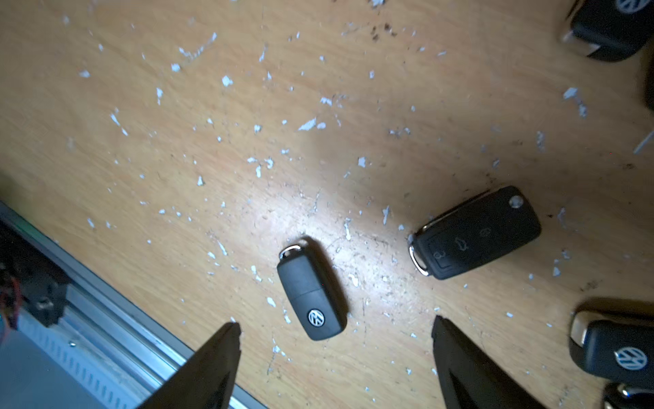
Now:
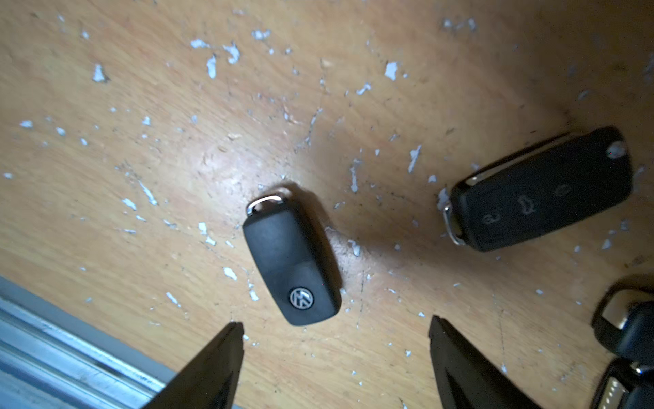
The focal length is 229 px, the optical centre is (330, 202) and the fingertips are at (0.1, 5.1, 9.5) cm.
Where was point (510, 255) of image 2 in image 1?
[474, 283]
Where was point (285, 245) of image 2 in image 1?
[304, 279]
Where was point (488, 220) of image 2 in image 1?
[438, 256]
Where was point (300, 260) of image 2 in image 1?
[313, 289]
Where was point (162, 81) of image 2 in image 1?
[232, 181]
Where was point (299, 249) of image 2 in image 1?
[312, 281]
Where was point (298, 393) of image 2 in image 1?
[324, 407]
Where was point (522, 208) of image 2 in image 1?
[458, 246]
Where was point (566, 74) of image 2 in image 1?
[479, 151]
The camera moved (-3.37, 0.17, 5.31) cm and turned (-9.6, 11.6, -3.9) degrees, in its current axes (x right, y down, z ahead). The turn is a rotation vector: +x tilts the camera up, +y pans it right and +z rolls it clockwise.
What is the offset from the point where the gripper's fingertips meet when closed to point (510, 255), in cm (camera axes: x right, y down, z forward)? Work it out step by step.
Same point in image 1: (474, 283)
Lens distortion: small
Corrected for the turn = (474, 283) rotated by (9.6, -11.6, 3.9) degrees = (408, 243)
Disparity in x = 408 - 510 = -102 px
Pixels from centre = 408 - 330 = 78 px
Depth = (focal length * move right - pixels from centre * move ahead) / disparity = (229 * (-3.37) - 78 * 5.31) / (-102) = (-771.73 - 414.18) / (-102) = -1185.91 / (-102) = 11.6 cm
Right of the camera ~ 9.1 cm
Down from the camera ~ 2.5 cm
From the fingertips = (right, down, depth) - fingertips = (9.1, 2.5, 11.6) - (0.1, 5.1, 9.5) = (9.0, -2.6, 2.1) cm
Between the fingers? no
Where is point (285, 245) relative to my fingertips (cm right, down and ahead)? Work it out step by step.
Same point in image 1: (304, 279)
Lens distortion: small
Corrected for the turn = (304, 279) rotated by (9.6, -11.6, 3.9) degrees = (253, 237)
Disparity in x = 253 - 285 = -32 px
Pixels from centre = 253 - 330 = -77 px
Depth = (focal length * move right - pixels from centre * move ahead) / disparity = (229 * (-3.37) - (-77) * 5.31) / (-32) = (-771.73 - (-408.87)) / (-32) = -362.86 / (-32) = 11.3 cm
Right of the camera = (x - centre x) * depth / focal length = (285 - 330) * 11.3 / 229 = -2.2 cm
Down from the camera = (y - centre y) * depth / focal length = (245 - 202) * 11.3 / 229 = 2.1 cm
From the fingertips = (right, down, depth) - fingertips = (-2.2, 2.1, 11.3) - (0.1, 5.1, 9.5) = (-2.3, -3.0, 1.8) cm
Between the fingers? no
